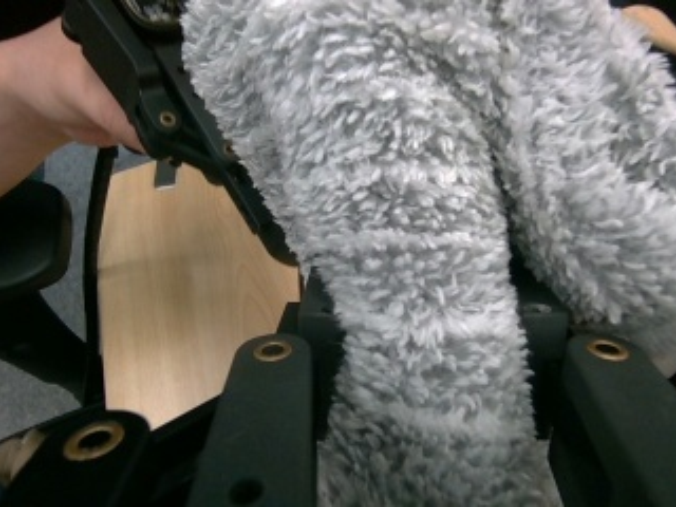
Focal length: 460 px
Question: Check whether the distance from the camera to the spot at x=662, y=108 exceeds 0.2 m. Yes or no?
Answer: no

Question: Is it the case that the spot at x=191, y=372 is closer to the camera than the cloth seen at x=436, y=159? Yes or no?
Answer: no

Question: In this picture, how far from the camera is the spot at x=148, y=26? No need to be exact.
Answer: 0.16 m

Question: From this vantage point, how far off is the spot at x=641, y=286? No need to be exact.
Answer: 0.07 m

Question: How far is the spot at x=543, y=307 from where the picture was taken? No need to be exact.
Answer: 0.08 m

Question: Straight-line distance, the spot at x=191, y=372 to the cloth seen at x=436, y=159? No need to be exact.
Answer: 0.34 m

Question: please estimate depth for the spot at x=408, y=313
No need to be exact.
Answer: 0.07 m

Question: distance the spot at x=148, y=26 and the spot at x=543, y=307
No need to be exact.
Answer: 0.16 m

